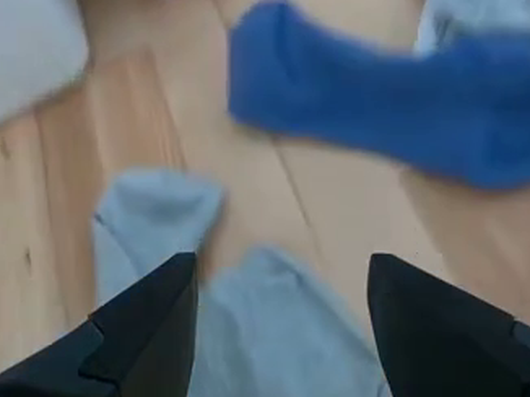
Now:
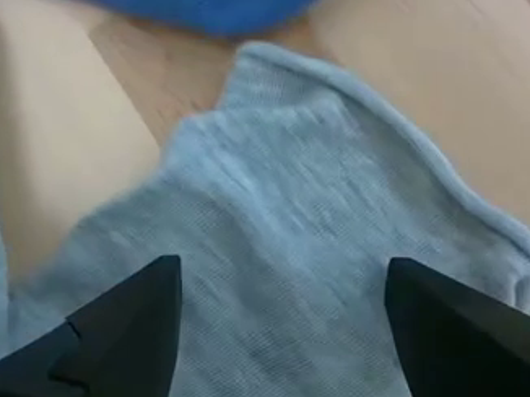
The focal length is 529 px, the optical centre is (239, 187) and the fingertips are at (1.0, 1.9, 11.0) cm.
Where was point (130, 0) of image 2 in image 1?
[430, 162]
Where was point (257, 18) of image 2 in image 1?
[508, 180]
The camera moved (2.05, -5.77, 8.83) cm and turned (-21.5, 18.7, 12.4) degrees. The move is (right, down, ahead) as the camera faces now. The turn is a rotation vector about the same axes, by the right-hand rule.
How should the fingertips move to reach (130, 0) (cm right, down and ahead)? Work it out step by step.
Match in image 1: (430, 162)
Lens distortion: small
Without the rotation = (430, 162) rotated by (21.5, -18.7, -12.4) degrees = (226, -68)
Disparity in x = 226 − 130 = 96 px
Pixels from centre = 226 − 239 = -13 px
Depth = (focal length × move right − pixels from centre × move ahead) ÷ disparity = (529 × 2.05 − (-13) × 8.83) ÷ 96 = (1084.45 − (-114.79)) ÷ 96 = 1199.24 ÷ 96 = 12.5 cm
Right of the camera = (x − centre x) × depth ÷ focal length = (130 − 239) × 12.5 ÷ 529 = -2.6 cm
Down from the camera = (y − centre y) × depth ÷ focal length = (0 − 187) × 12.5 ÷ 529 = -4.4 cm
Offset = (right, down, depth) − fingertips = (-2.6, -4.4, 12.5) − (1.0, 1.9, 11.0) = (-3.6, -6.3, 1.5) cm
Would closing now pinch that exact spot? no
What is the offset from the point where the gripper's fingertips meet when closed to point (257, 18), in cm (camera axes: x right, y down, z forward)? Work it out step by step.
Match in image 1: (508, 180)
Lens distortion: small
Without the rotation = (508, 180) rotated by (21.5, -18.7, -12.4) degrees = (301, -59)
Disparity in y = -59 − 18 = -77 px
Pixels from centre = -59 − 187 = -246 px
Depth = (focal length × move down − pixels from centre × move ahead) ÷ disparity = (529 × (-5.77) − (-246) × 8.83) ÷ (-77) = (-3052.33 − (-2172.18)) ÷ (-77) = -880.15 ÷ (-77) = 11.4 cm
Right of the camera = (x − centre x) × depth ÷ focal length = (257 − 239) × 11.4 ÷ 529 = 0.4 cm
Down from the camera = (y − centre y) × depth ÷ focal length = (18 − 187) × 11.4 ÷ 529 = -3.6 cm
Offset = (right, down, depth) − fingertips = (0.4, -3.6, 11.4) − (1.0, 1.9, 11.0) = (-0.6, -5.5, 0.4) cm
Would closing now pinch that exact spot? no
